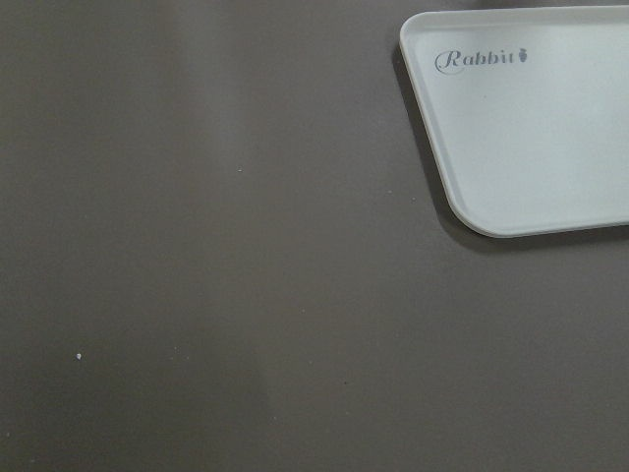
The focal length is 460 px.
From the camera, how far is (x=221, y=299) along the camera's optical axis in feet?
0.948

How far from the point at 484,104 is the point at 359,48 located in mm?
116

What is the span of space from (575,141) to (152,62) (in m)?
0.346

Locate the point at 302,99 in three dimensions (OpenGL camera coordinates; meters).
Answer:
(-0.010, 0.111, -0.365)

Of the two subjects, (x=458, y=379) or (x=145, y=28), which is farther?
(x=145, y=28)

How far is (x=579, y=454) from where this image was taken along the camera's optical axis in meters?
0.260

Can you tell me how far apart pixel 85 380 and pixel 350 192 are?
8.13 inches

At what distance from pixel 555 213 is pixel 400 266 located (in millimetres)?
125

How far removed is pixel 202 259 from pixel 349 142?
0.141 metres

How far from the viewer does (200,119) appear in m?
0.350

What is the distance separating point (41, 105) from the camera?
347 millimetres

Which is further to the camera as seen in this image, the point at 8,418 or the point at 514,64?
the point at 514,64

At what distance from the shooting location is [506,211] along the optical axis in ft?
1.075

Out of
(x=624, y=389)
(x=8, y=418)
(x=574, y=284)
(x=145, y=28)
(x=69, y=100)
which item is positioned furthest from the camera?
(x=145, y=28)

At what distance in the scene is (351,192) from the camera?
0.330 m

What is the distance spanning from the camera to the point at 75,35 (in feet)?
1.251

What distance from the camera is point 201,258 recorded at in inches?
11.82

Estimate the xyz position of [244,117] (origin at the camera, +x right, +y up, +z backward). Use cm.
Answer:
(-5.5, 9.4, -35.4)

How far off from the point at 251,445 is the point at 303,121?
0.759ft

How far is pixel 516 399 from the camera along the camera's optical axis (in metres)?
0.272

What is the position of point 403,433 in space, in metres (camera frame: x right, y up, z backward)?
(0.050, -0.111, -0.260)

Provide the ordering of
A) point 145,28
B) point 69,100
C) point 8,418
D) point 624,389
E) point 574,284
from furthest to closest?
point 145,28 > point 69,100 > point 574,284 > point 624,389 > point 8,418

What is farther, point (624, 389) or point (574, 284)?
point (574, 284)
